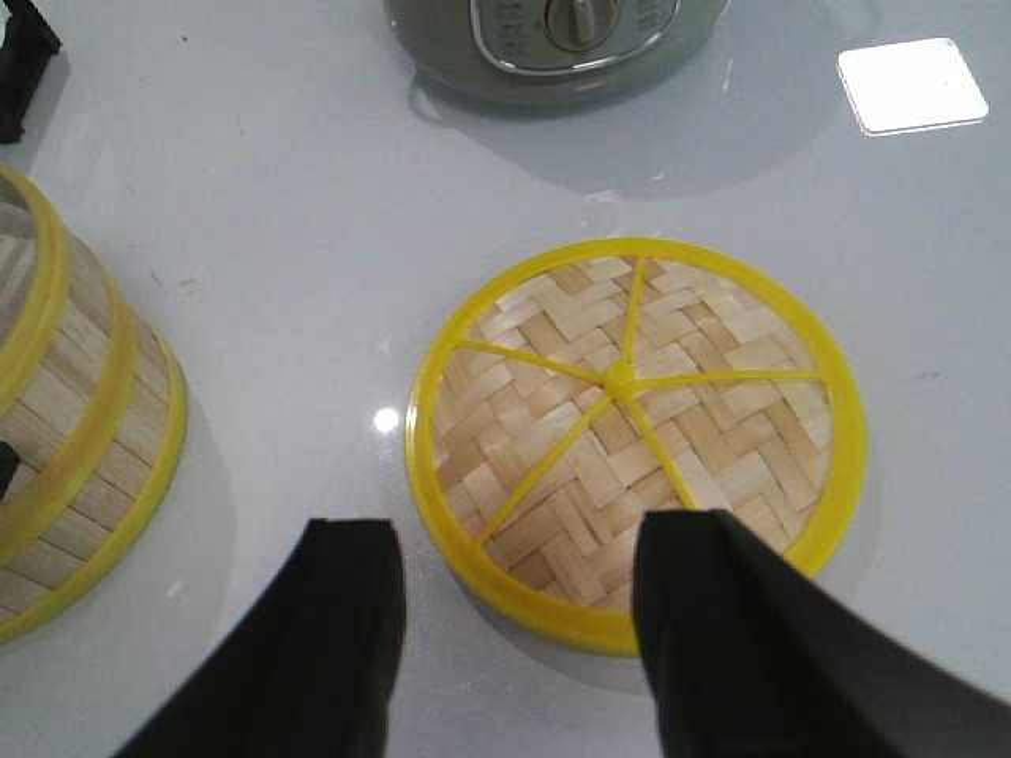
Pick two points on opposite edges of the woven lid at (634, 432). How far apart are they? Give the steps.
Real span ~ 21.8 cm
Endpoints: (427, 524), (833, 344)
Span in the image = sqrt((833 - 427)**2 + (524 - 344)**2) = 444 px
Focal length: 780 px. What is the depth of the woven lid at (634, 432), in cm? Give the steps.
Depth = focal length * real span / span in the image = 780 * 21.8 / 444 = 38.3 cm
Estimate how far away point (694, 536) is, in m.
0.100
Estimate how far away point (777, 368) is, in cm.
37.7
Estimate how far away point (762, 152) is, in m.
0.490
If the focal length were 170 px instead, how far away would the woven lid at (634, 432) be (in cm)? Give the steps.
Depth = focal length * real span / span in the image = 170 * 21.8 / 444 = 8.3 cm
